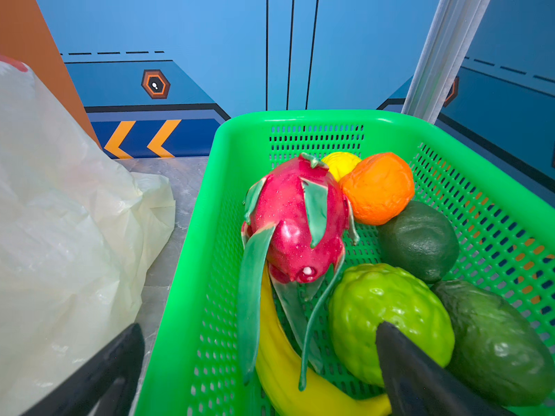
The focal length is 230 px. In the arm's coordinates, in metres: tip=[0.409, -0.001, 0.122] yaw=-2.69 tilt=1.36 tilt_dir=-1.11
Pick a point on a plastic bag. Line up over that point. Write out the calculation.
Plastic bag: at (24, 234)
Where the gripper would land: (260, 408)
Offset right in the picture ≈ -0.122 m
Offset up in the picture ≈ 0.045 m
Picture right, in the arm's axes = (cos(yaw), sin(yaw)) = (cos(-2.69), sin(-2.69)) = (-0.900, -0.436)
Picture up, in the arm's axes = (-sin(yaw), cos(yaw)) = (0.436, -0.900)
Move = offset right × picture right + offset up × picture up = -0.122 × (-0.900, -0.436) + 0.045 × (0.436, -0.900) = (0.129, 0.013) m
New position = tip + move = (0.409, -0.001) + (0.129, 0.013) = (0.538, 0.012) m
Length of the move = √(0.129² + 0.013²) = 0.130 m
Already lined up (within 0.02 m)? 0.130 ≥ 0.02, so no
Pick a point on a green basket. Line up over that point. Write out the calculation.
Green basket: at (312, 117)
Where the gripper would land: (260, 408)
Offset right in the picture ≈ 0.075 m
Offset up in the picture ≈ 0.273 m
Picture right, in the arm's axes = (cos(yaw), sin(yaw)) = (cos(-2.69), sin(-2.69)) = (-0.900, -0.436)
Picture up, in the arm's axes = (-sin(yaw), cos(yaw)) = (0.436, -0.900)
Move = offset right × picture right + offset up × picture up = 0.075 × (-0.900, -0.436) + 0.273 × (0.436, -0.900) = (0.052, -0.278) m
New position = tip + move = (0.409, -0.001) + (0.052, -0.278) = (0.461, -0.279) m
Length of the move = √(0.052² + (-0.278)²) = 0.283 m
Already lined up (within 0.02 m)? 0.283 ≥ 0.02, so no
